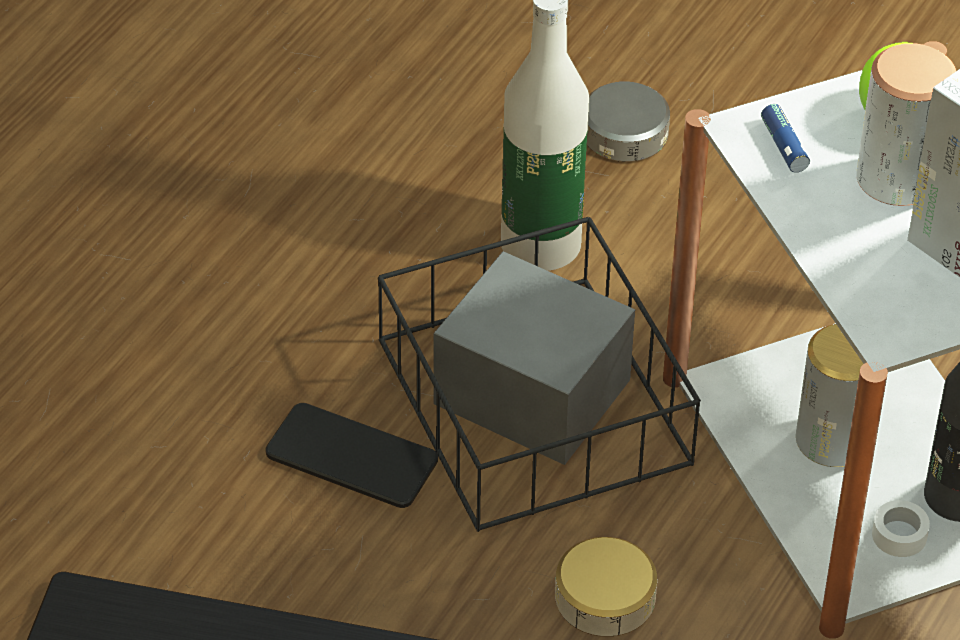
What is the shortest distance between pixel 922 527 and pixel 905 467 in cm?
8.5

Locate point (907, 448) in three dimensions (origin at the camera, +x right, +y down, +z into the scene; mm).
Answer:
(377, 113, 2604)

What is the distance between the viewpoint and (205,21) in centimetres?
298.9

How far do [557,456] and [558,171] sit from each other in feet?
0.867

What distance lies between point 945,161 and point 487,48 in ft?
2.663

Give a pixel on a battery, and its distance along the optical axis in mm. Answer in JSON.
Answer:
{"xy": [785, 138], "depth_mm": 2389}

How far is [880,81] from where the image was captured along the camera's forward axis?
228.5 centimetres

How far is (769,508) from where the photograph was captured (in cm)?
255.6

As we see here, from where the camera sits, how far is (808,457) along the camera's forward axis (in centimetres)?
258.8

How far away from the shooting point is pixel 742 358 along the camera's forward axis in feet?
8.776

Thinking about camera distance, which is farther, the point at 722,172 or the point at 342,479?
the point at 722,172

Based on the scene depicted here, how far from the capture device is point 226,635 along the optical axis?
244.8cm

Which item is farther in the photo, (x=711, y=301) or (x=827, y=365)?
(x=711, y=301)

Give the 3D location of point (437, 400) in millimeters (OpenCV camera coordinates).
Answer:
(-37, 70, 2550)

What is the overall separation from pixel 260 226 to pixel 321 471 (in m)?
0.316

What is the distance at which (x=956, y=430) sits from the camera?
8.103ft

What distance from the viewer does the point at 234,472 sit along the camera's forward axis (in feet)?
8.478

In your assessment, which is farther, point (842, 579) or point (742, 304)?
point (742, 304)
